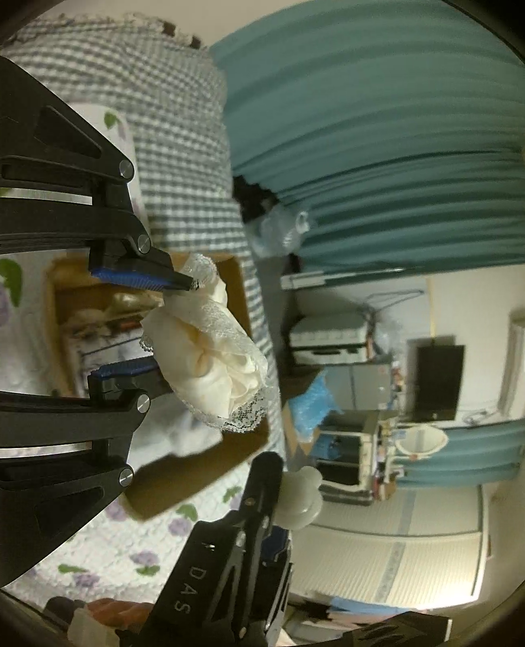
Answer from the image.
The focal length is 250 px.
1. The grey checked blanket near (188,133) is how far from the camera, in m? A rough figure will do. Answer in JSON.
{"result_m": 0.3}
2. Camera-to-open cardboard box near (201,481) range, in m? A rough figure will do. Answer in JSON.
{"result_m": 0.2}
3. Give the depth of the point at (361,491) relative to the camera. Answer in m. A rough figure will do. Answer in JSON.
{"result_m": 1.8}
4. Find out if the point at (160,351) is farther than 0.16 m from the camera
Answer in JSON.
{"result": false}
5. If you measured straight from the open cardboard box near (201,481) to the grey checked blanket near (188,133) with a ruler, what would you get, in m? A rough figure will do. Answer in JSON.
{"result_m": 0.5}
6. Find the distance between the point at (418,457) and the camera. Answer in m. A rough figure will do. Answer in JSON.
{"result_m": 1.7}
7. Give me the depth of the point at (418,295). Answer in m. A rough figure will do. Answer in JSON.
{"result_m": 1.6}
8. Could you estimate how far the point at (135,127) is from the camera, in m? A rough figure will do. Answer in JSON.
{"result_m": 0.2}
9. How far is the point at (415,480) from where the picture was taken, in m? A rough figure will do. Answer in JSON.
{"result_m": 1.8}
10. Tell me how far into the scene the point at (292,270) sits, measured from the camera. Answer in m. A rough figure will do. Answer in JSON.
{"result_m": 2.2}
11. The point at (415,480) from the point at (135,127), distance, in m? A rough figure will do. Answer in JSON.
{"result_m": 3.1}
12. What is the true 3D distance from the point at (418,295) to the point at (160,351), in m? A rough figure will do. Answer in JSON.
{"result_m": 2.0}
